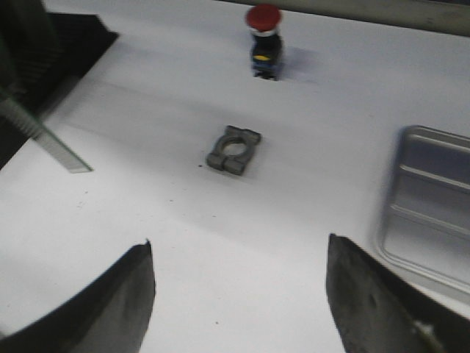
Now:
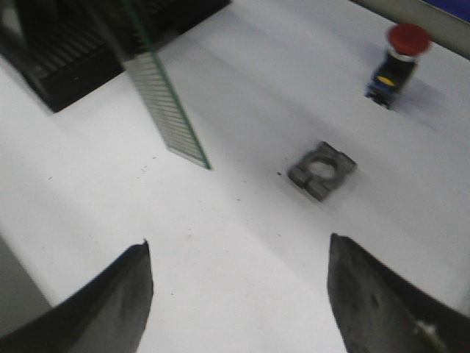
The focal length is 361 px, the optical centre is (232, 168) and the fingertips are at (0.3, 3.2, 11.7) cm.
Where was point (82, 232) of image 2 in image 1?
[40, 279]
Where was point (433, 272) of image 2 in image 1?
[352, 199]
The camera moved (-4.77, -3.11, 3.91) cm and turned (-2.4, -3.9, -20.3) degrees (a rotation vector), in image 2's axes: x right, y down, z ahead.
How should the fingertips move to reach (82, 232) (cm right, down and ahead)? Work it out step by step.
In image 1: (40, 279)
Lens distortion: small
Without the rotation = (40, 279) rotated by (2.4, 3.9, 20.3) degrees = (49, 194)
Disparity in y = 194 - 232 = -38 px
Pixels from centre = 194 - 168 = 26 px
Depth = (focal length · move down - pixels from centre · move ahead) / disparity = (361 · (-3.11) - 26 · 3.91) / (-38) = (-1122.71 - 101.66) / (-38) = -1224.37 / (-38) = 32.2 cm
Right of the camera ≈ -13.2 cm
Down from the camera ≈ 5.6 cm
Offset = (right, down, depth) - fingertips = (-13.2, 5.6, 32.2) - (0.3, 3.2, 11.7) = (-13.5, 2.4, 20.5) cm
Is that point where the fingertips would close? no
